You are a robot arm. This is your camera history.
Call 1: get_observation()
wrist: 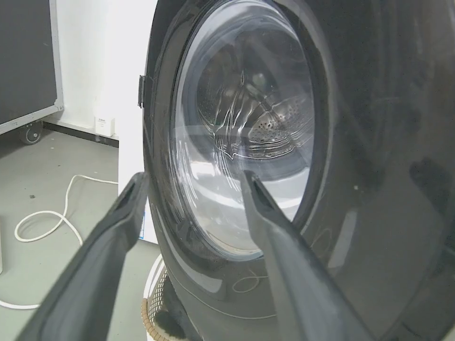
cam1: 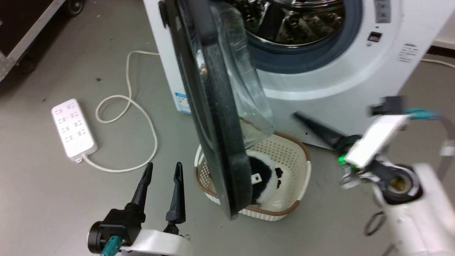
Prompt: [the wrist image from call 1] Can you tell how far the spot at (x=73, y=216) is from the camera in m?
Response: 0.714

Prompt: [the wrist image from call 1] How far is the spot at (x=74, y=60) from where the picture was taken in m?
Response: 0.982

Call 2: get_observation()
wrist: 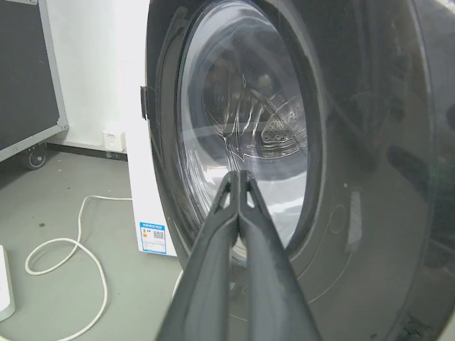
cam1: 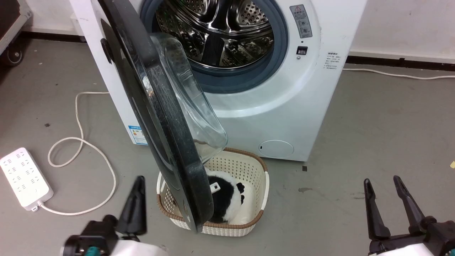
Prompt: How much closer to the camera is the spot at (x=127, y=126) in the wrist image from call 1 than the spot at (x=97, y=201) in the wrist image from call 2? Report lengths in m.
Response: 0.432

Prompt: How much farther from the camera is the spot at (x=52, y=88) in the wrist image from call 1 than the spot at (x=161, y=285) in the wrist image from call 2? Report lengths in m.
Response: 0.363

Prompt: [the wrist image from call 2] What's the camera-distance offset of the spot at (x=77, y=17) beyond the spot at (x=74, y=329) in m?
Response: 0.400

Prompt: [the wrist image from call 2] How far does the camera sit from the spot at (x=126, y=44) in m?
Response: 0.426

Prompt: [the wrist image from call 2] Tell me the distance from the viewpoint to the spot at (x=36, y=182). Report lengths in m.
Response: 1.018

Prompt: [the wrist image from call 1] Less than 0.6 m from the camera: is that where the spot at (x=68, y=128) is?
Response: No.

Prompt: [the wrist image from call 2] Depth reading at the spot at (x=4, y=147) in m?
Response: 0.882

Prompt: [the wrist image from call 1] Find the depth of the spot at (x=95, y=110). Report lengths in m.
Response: 1.099

